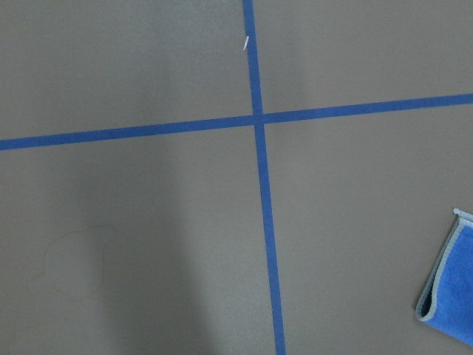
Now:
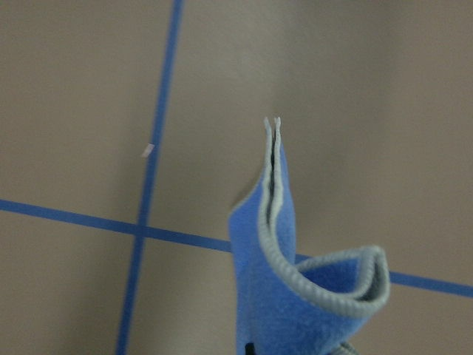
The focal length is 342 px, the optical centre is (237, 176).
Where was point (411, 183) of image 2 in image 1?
out of view
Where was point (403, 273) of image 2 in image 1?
out of view
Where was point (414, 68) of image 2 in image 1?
out of view
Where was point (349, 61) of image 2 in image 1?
out of view
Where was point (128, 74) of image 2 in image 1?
out of view
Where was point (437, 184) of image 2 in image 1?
out of view
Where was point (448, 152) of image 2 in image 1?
out of view
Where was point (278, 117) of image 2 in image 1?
out of view
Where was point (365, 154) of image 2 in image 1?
out of view
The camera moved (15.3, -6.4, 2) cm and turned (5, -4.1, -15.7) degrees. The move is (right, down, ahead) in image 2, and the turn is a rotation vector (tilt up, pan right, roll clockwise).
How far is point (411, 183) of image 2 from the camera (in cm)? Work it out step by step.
Same point in image 1: out of view, so can't triangulate
Depth by eye: about 31.3 cm
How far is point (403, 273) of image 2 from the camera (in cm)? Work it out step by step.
Same point in image 1: out of view, so can't triangulate
Depth by eye: about 31.0 cm
